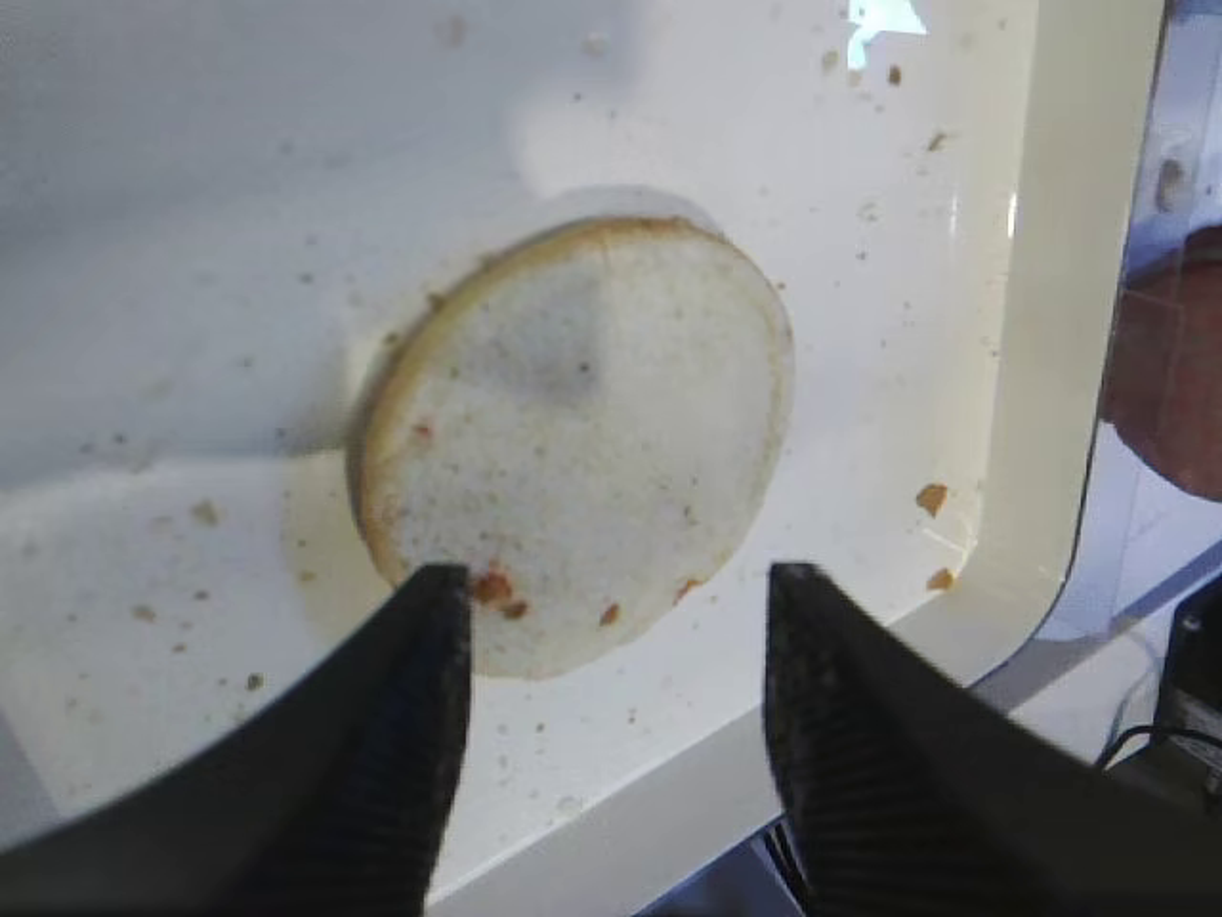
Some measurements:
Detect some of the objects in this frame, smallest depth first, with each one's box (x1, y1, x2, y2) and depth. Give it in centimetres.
1. white tray: [0, 0, 1161, 913]; 13.3 cm
2. brown crumb: [191, 499, 220, 527]; 14.8 cm
3. brown crumb: [472, 569, 514, 604]; 17.2 cm
4. brown crumb: [915, 483, 949, 518]; 26.0 cm

